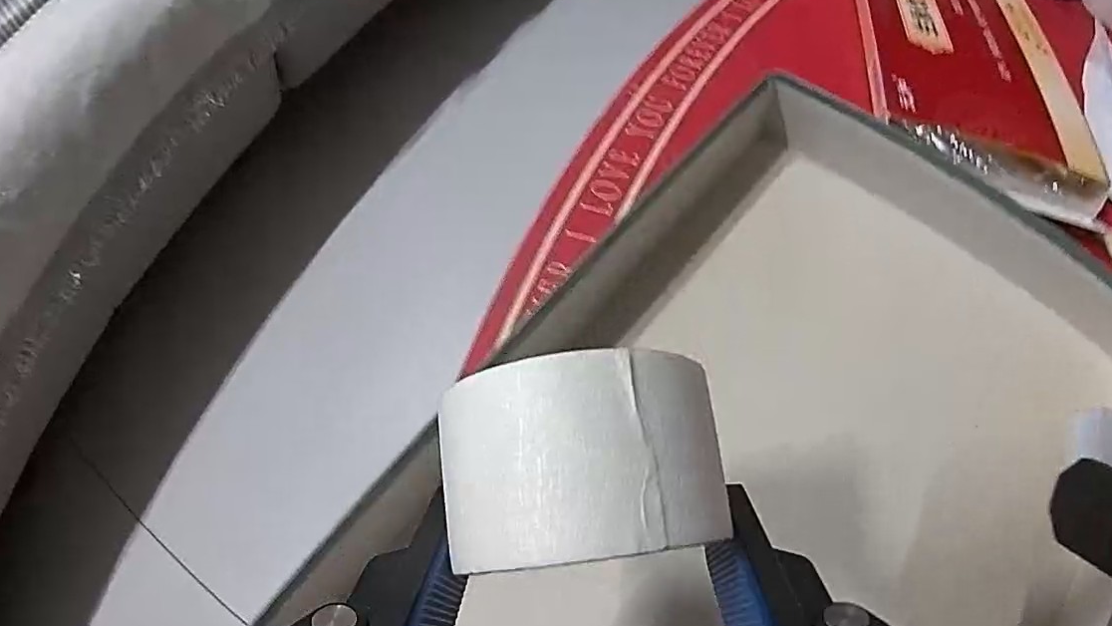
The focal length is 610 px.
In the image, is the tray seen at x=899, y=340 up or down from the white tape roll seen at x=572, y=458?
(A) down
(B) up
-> B
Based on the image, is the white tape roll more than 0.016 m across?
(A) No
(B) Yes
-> B
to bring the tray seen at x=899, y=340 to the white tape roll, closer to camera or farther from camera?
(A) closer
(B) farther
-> A
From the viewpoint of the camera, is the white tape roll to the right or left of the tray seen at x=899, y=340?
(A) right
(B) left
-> B
